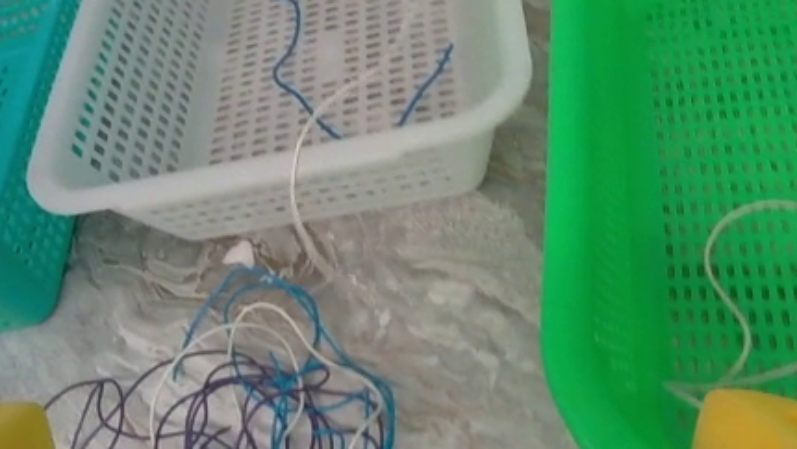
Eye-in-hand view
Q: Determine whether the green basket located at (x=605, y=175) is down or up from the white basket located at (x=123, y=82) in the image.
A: Down.
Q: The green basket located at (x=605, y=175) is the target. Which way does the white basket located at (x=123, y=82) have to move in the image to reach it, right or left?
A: Right.
